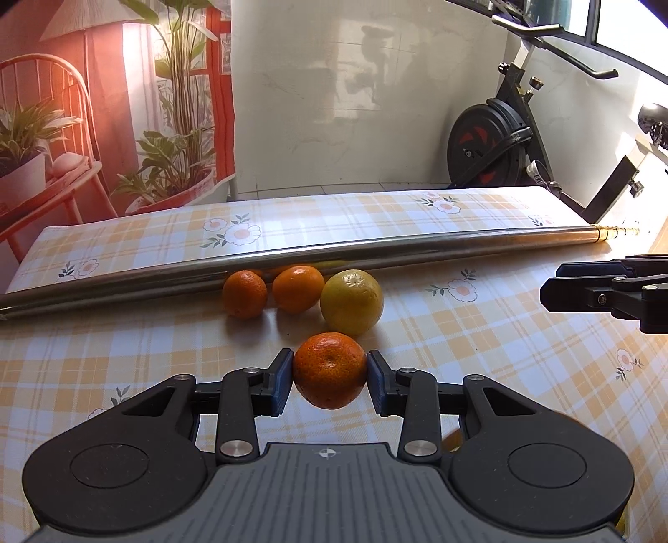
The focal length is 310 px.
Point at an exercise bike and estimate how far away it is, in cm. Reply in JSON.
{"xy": [495, 142], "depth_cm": 101.9}
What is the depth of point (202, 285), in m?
0.243
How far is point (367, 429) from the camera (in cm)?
18.2
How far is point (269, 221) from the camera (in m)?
0.344
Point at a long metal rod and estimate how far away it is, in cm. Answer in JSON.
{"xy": [191, 276], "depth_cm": 23.9}
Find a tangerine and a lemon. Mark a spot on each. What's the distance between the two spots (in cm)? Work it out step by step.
Tangerine: pixel (244, 289), depth ≈ 22.4 cm
Lemon: pixel (351, 298), depth ≈ 21.4 cm
Offset across the image ≈ 7.7 cm
Depth offset = 22.4 − 21.4 = 1.0 cm
Total distance = √(offset across the image² + depth offset²) = √(7.7² + 1.0²) = 7.8 cm
